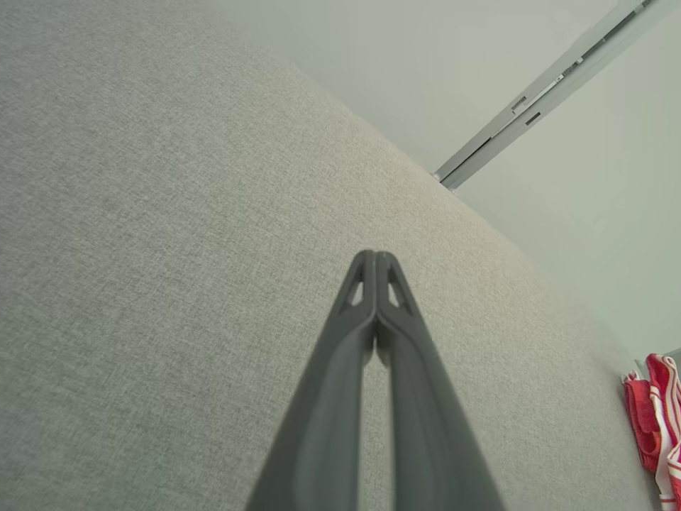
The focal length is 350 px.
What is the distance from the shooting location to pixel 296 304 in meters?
0.23

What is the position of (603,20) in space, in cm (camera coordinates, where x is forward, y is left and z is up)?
(58.0, -49.4, 44.2)

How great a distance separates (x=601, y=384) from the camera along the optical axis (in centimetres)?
43.3

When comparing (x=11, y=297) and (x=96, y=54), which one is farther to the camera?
(x=96, y=54)

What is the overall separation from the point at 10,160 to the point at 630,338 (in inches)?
59.80

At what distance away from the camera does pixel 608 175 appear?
2.526ft

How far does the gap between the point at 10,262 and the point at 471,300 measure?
0.34 metres

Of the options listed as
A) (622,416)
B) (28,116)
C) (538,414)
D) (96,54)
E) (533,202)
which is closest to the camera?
(28,116)

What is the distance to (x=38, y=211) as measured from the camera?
17.3 cm

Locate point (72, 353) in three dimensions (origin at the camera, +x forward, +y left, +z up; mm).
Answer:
(156, 117, -43)

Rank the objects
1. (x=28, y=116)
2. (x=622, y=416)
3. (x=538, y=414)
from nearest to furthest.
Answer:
(x=28, y=116)
(x=538, y=414)
(x=622, y=416)

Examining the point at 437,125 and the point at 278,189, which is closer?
the point at 278,189

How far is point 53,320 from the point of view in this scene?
0.16 metres

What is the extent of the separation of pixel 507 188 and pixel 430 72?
1.154 feet

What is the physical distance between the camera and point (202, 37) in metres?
0.33

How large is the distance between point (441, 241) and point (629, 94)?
0.65 m

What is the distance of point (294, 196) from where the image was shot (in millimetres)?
276

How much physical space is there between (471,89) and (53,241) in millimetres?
775

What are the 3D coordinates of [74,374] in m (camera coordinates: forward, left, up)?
(0.154, 0.115, -0.051)

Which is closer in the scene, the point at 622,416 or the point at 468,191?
the point at 622,416

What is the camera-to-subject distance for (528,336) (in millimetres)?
377

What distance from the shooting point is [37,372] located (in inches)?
5.81

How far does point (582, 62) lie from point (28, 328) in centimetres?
89.3
